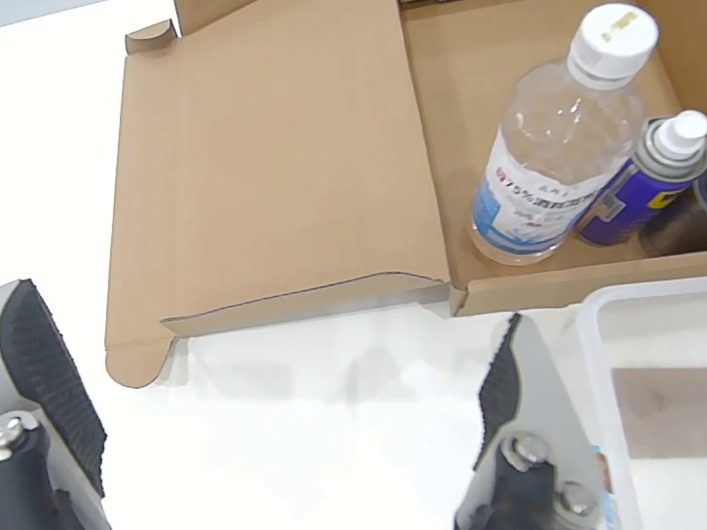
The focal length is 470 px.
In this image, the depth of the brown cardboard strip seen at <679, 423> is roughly 29.5 cm.
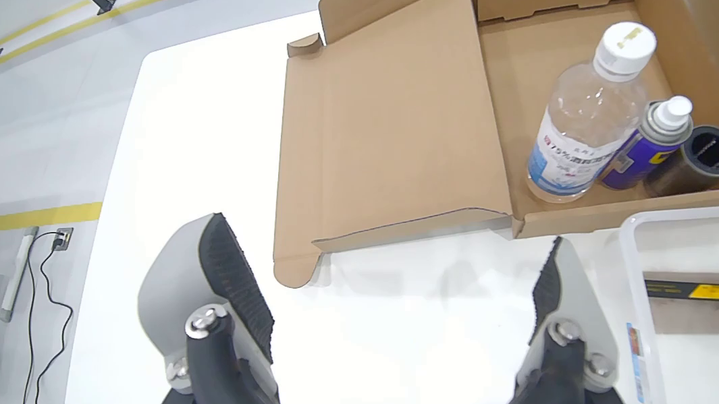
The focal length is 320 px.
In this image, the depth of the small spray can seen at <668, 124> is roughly 24.2 cm.
